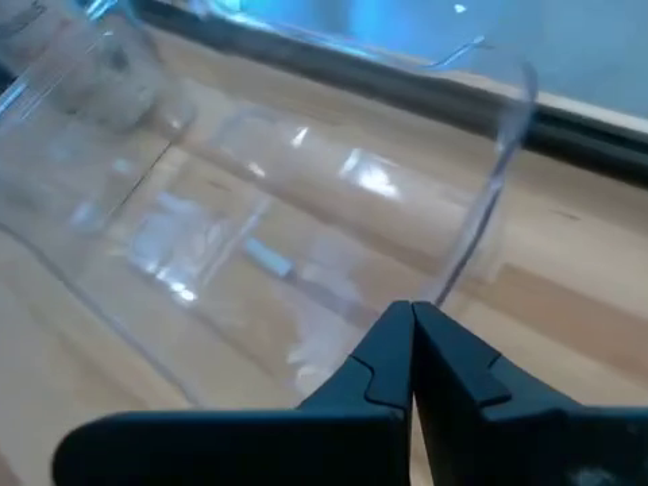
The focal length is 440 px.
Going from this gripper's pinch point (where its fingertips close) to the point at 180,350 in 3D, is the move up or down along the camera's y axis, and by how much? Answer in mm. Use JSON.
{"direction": "down", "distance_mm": 46}

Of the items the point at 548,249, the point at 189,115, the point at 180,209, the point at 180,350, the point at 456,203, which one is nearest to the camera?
the point at 548,249

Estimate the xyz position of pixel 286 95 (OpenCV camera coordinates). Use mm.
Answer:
(-27, -112, 339)

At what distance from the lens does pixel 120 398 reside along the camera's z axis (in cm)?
27.6

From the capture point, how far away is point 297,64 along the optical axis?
343mm

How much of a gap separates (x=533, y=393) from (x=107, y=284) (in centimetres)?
31.6

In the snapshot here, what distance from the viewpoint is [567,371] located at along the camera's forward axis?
19.3 cm

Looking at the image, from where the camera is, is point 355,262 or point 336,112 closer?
point 355,262

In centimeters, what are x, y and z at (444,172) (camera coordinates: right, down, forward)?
(7.4, -4.3, 26.2)

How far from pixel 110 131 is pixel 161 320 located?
19.5 cm

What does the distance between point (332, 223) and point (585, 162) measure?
5.97 inches

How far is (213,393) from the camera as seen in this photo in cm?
25.5

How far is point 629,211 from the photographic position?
0.696 ft

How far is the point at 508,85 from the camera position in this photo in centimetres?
26.0

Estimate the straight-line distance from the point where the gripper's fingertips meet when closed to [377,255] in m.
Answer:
0.148

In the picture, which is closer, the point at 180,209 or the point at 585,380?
the point at 585,380

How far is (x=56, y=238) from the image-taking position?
1.178ft

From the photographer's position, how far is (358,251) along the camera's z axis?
0.260 m

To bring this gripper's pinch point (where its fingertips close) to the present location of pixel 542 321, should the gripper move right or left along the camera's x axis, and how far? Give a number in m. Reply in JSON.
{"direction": "right", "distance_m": 0.085}

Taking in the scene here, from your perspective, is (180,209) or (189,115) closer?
(180,209)

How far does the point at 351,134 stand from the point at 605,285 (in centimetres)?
18.2

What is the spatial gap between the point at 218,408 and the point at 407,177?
0.173 m

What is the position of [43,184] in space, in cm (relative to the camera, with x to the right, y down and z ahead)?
(-23.3, -4.9, 39.4)

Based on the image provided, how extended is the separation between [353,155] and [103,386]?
8.37 inches

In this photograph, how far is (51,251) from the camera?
355 mm

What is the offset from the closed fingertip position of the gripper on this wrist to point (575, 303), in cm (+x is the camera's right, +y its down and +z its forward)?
(10.2, 1.1, 9.7)

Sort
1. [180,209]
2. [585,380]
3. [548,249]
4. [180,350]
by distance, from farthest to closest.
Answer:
[180,209]
[180,350]
[548,249]
[585,380]
